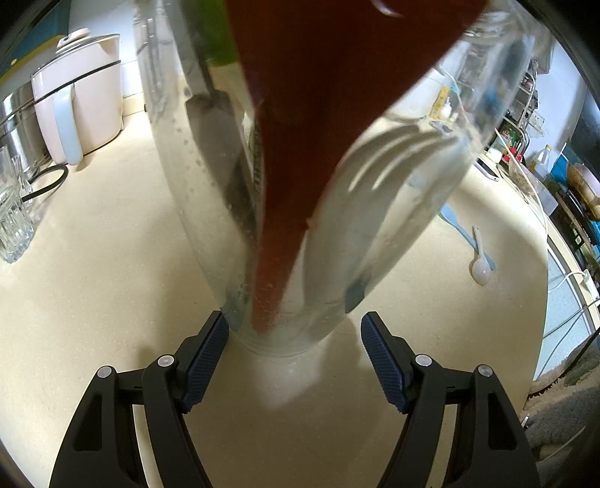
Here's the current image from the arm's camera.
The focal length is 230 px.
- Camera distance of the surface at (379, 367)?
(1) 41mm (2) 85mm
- 2
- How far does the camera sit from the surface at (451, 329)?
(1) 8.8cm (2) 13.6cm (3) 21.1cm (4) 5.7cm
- 2
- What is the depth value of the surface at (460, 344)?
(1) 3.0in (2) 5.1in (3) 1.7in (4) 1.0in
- 2
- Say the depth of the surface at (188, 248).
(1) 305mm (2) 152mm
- 2
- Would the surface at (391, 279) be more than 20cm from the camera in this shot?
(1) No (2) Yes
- 1
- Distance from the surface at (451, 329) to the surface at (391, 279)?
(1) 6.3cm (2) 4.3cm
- 1
